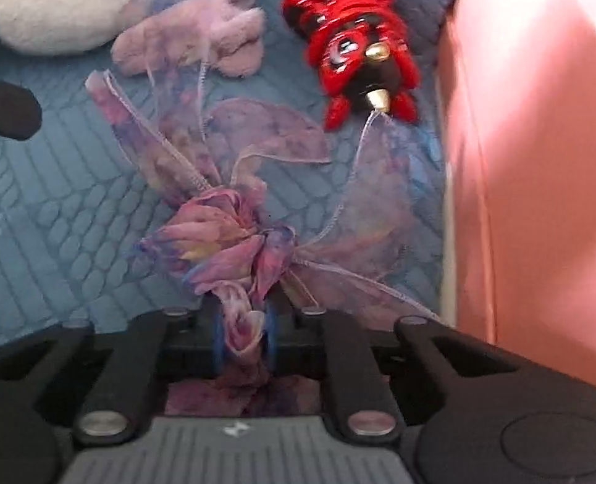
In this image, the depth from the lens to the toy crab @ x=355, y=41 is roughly 21.3 centimetres.
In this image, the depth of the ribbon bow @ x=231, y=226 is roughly 13.6 centimetres.
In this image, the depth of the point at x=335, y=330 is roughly 9.1 centimetres.
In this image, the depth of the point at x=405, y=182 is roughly 22.9 centimetres.
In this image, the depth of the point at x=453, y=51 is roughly 24.6 centimetres.
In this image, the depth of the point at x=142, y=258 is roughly 18.7 centimetres.
